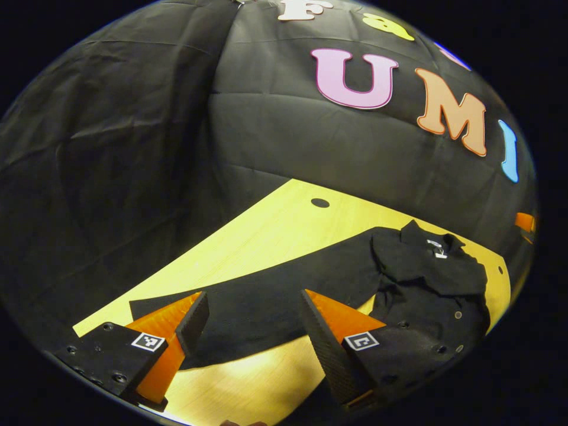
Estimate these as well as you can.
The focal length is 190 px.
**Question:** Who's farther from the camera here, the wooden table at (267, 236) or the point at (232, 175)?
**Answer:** point at (232, 175)

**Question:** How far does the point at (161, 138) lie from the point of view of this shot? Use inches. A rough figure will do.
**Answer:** 18

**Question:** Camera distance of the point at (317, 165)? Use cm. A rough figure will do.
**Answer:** 63

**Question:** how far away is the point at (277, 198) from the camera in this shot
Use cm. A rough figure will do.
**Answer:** 49

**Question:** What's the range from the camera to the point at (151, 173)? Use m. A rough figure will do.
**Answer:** 0.46

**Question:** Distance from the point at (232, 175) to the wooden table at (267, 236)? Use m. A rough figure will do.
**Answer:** 0.50

